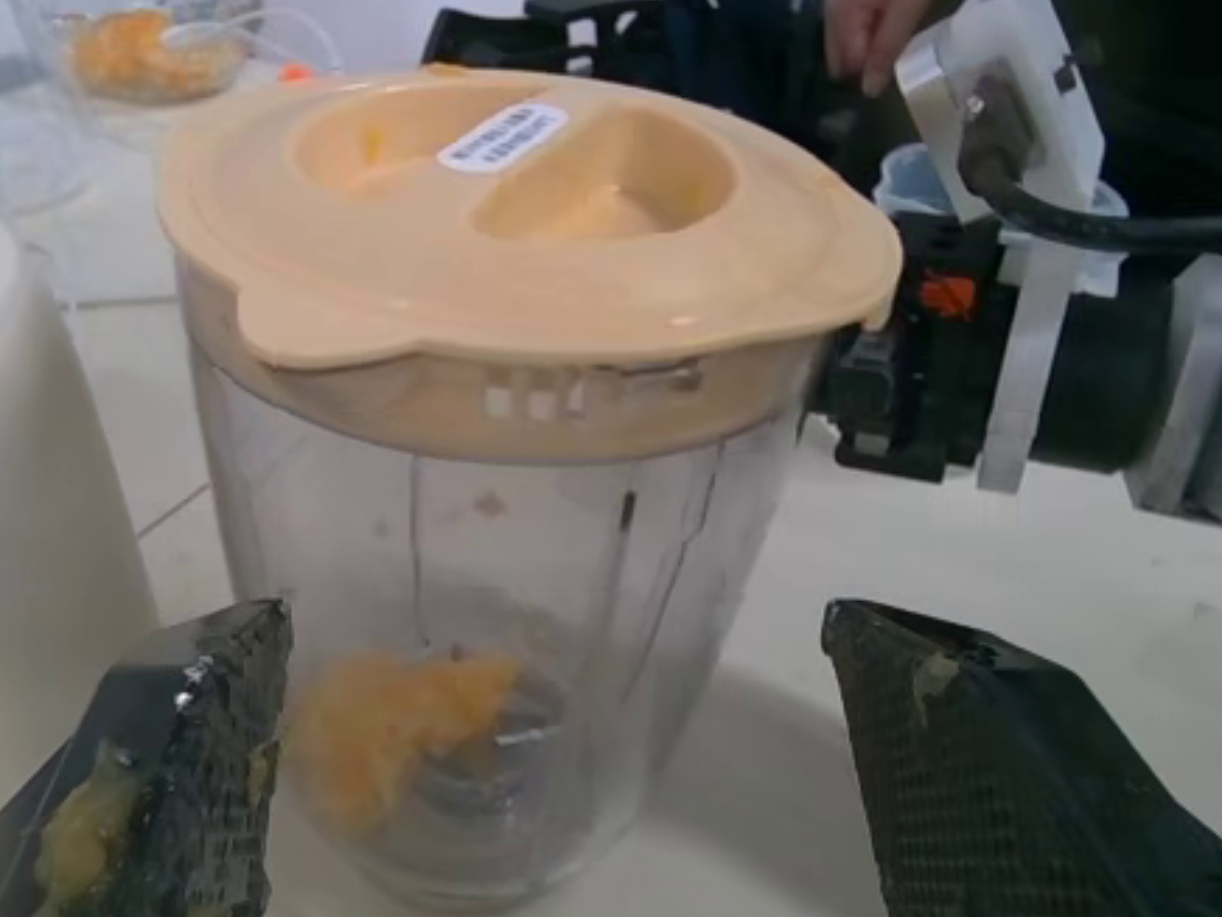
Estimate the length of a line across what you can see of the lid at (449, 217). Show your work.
True size ≈ 12.3 cm
Opposite edges: (164, 222), (876, 210)
Size in the image = √((876 − 164)² + (222 − 210)²) = 712 px
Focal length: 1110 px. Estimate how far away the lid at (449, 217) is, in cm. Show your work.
Distance from the camera = focal length × true size ÷ size in the image = 1110 × 12.3 ÷ 712 = 19.2 cm
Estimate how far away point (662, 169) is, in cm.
21.7
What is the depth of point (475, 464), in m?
0.174
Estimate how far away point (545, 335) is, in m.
0.154
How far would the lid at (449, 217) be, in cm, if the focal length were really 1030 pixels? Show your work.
Distance from the camera = focal length × true size ÷ size in the image = 1030 × 12.3 ÷ 712 = 17.8 cm
